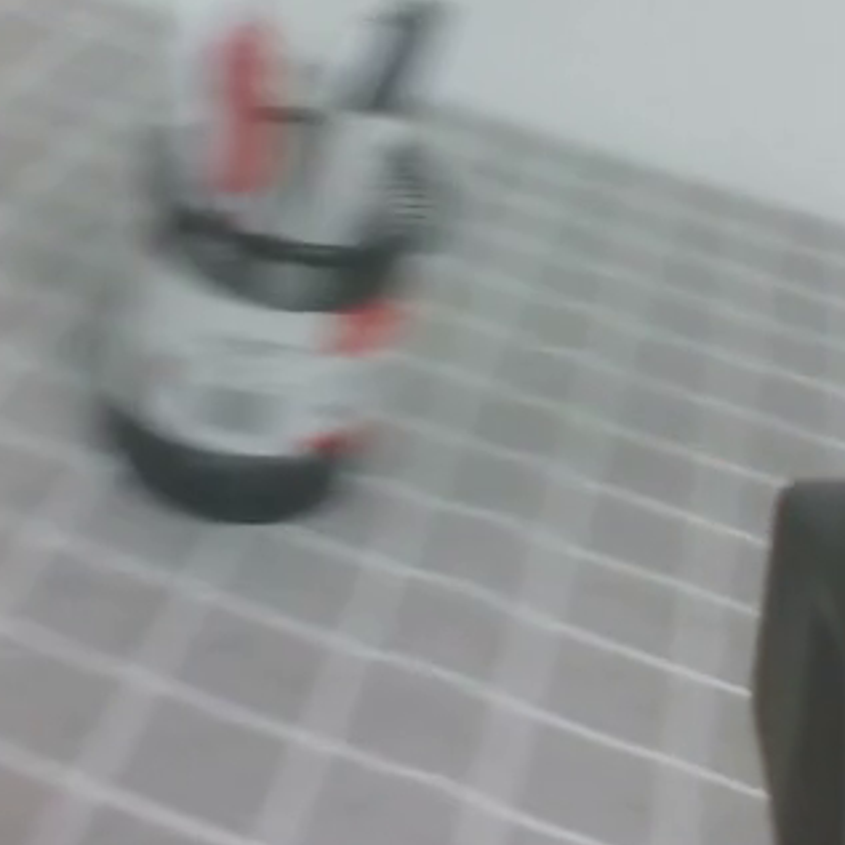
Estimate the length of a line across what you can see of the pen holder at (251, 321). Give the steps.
Physical size ≈ 8.1 cm
Opposite edges: (126, 284), (387, 352)
Size in pixels = sqrt((387 - 126)^2 + (352 - 284)^2) = 270 px
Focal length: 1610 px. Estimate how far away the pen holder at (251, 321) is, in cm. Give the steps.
Depth = focal length * physical size / size in pixels = 1610 * 8.1 / 270 = 48.3 cm
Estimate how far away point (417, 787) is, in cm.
41.5
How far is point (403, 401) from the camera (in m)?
0.567
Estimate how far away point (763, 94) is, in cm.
74.4
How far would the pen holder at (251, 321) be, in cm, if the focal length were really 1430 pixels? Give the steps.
Depth = focal length * physical size / size in pixels = 1430 * 8.1 / 270 = 42.9 cm
